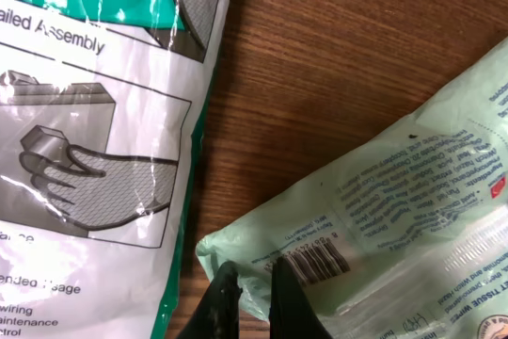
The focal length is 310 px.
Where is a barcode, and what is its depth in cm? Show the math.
Position in the image: (318, 263)
Edges: (310, 244), (324, 279)
Apparent size = √((324 - 310)² + (279 - 244)²) = 38 px
Physical size ≈ 1.3 cm
Depth = focal length · physical size / apparent size = 310 · 1.3 / 38 = 10.6 cm
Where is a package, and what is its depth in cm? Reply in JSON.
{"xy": [84, 72], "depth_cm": 6.5}
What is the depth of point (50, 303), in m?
0.08
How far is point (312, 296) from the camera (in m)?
0.10
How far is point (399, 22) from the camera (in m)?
0.10
